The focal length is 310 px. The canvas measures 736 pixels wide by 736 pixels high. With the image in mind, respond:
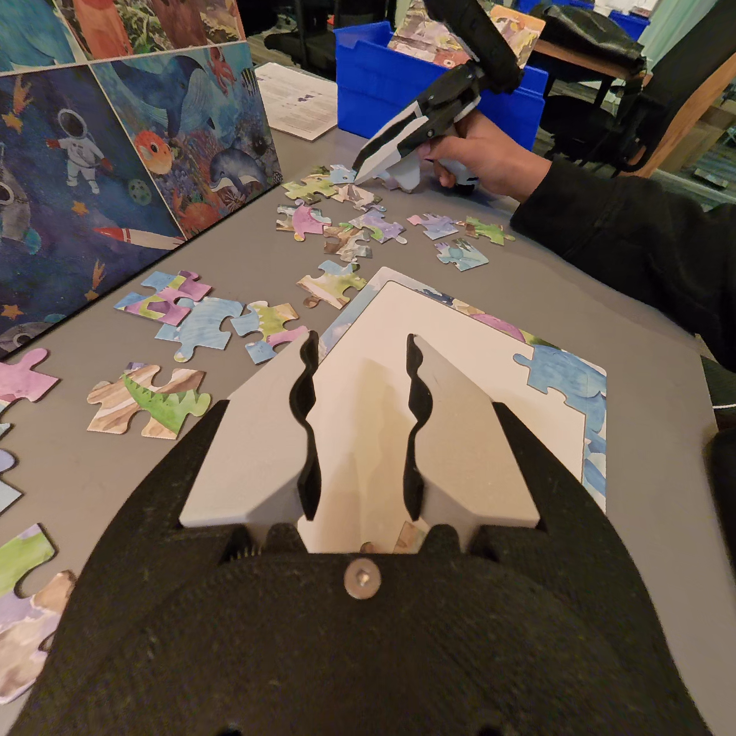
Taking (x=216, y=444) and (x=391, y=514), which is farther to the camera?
(x=391, y=514)

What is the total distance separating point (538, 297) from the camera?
1.017 feet

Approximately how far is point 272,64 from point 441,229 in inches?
22.18

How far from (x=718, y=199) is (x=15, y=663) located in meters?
4.936

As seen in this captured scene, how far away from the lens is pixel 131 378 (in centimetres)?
18.8

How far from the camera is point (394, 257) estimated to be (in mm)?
309

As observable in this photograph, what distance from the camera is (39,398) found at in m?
0.171

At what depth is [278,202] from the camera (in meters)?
0.328

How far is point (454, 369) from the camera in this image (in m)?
0.108

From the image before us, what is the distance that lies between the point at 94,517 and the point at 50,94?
231 millimetres

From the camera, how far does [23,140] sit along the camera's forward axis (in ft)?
0.550

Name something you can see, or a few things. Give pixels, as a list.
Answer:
- bare white puzzle tray (458, 358)

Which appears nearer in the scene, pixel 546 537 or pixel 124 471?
pixel 546 537

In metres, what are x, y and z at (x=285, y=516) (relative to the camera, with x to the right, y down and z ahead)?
(-0.018, 0.033, 0.068)

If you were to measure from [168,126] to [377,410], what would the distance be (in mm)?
263

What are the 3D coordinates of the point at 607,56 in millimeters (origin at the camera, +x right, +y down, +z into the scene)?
(864, -1127, 1116)

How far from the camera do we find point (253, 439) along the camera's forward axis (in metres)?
0.080

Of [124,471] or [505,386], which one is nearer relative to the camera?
[124,471]
